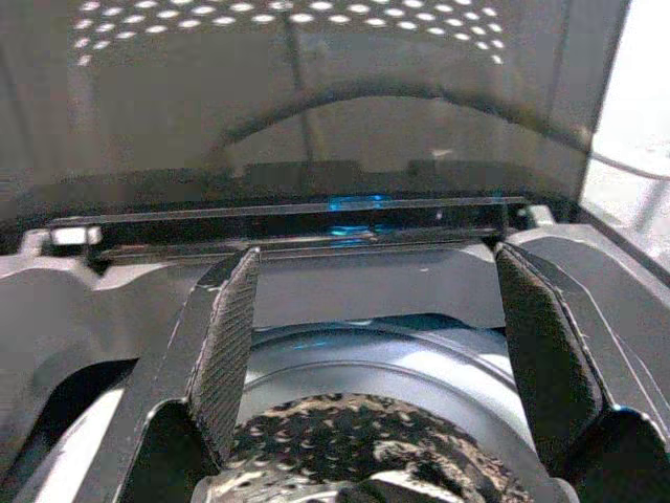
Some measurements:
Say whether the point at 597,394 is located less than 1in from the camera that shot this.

No.

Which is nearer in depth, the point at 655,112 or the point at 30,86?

point at 30,86

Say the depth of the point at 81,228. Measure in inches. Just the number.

11.4

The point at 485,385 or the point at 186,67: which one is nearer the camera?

point at 186,67

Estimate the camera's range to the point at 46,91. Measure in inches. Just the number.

10.2

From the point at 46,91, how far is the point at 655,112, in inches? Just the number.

24.1

